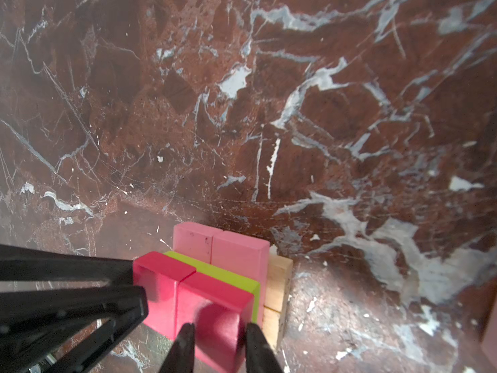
Input: In the frame, is the gripped lime-green bar at <246, 284> right or left of the jaws?
Options: left | right
Output: right
Input: Should the gripper move down or up in the image if it needs to back off from the pink bar at <192, 235>?
Options: up | down
Output: down
Input: Are the gripper's fingertips right or left of the pink bar at <192, 235> from this viewpoint?
Options: right | left
Output: right
